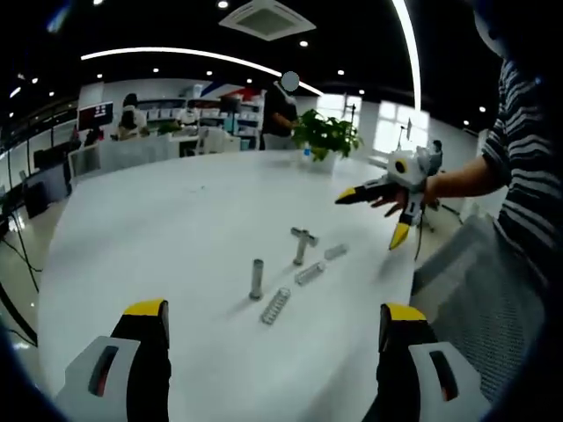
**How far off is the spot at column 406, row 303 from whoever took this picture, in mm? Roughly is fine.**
216 mm

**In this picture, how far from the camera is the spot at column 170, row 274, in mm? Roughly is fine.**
224 mm

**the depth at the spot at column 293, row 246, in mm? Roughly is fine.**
329 mm

